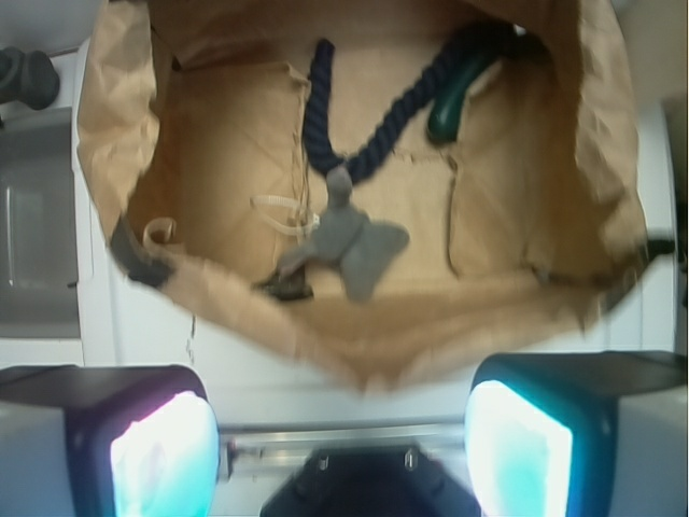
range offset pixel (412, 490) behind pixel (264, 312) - 0.102 m
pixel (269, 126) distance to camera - 0.245 m
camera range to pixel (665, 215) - 0.251 m
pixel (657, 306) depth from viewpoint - 0.251 m
